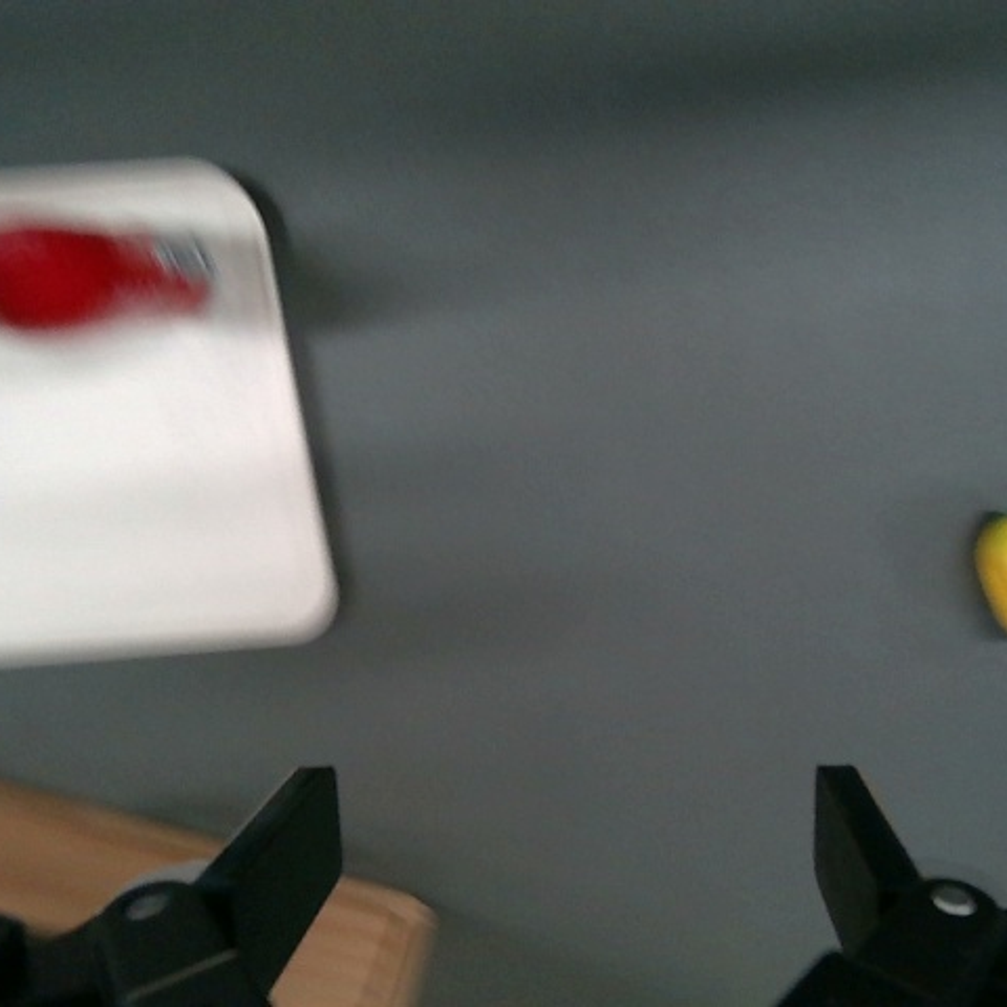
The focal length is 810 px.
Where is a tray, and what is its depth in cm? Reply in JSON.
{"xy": [126, 504], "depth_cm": 46.2}
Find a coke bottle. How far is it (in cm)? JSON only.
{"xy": [63, 277], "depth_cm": 30.3}
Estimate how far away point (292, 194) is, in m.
0.418
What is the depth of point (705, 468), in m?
0.464
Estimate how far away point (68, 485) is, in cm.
45.8
